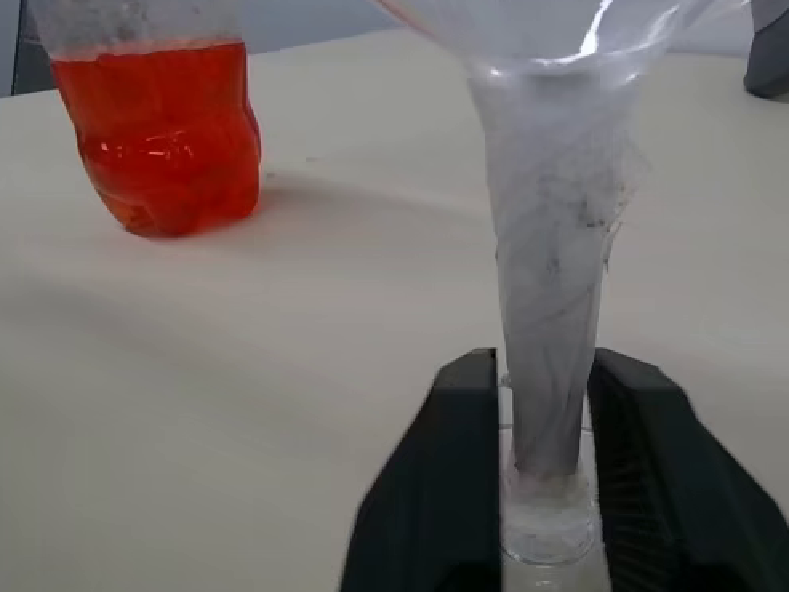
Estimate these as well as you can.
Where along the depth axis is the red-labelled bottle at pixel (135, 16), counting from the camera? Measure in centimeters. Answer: About 22.5 centimeters from the camera.
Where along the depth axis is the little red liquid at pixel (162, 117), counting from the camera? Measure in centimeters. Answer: About 23.8 centimeters from the camera.
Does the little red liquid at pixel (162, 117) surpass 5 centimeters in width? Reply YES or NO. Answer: YES.
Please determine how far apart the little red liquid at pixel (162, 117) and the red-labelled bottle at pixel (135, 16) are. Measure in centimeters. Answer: Estimated: 3.5 centimeters.
